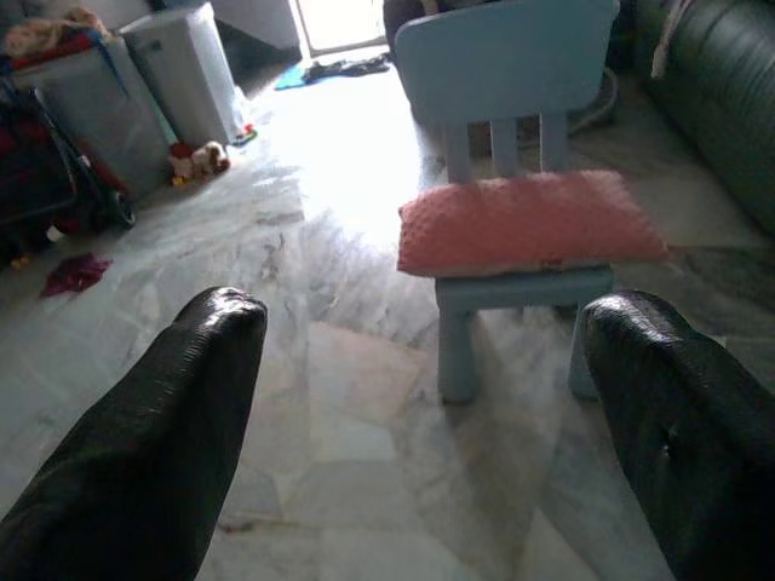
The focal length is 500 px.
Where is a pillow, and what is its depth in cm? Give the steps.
Location: (539, 220)
Opposite edges: (401, 235), (643, 212)
Size in pixels = √((643 - 401)² + (235 - 212)²) = 243 px
Physical size ≈ 39.2 cm
Depth = focal length · physical size / size in pixels = 500 · 39.2 / 243 = 80.7 cm
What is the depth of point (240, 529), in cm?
87.2
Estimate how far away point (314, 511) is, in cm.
87.3
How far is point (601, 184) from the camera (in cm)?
86.7
